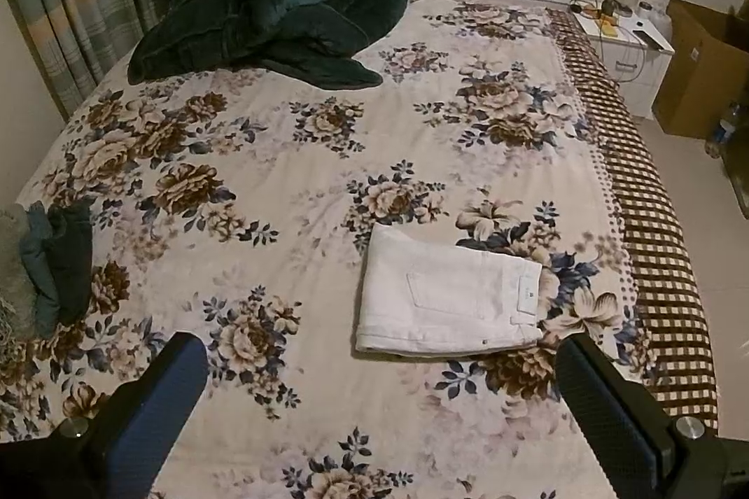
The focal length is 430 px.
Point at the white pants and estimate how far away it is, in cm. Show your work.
Pixel: (446, 302)
Endpoints: (361, 287), (537, 303)
Apparent span = sqrt((537 - 361)^2 + (303 - 287)^2) = 177 px
Physical span ≈ 32.1 cm
Depth = focal length * physical span / apparent span = 430 * 32.1 / 177 = 78.0 cm
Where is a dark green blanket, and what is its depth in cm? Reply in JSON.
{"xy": [271, 8], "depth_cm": 112.6}
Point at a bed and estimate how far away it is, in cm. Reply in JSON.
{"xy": [250, 183], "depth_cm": 95.8}
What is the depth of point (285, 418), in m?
0.643
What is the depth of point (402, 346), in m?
0.676
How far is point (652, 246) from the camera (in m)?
0.806
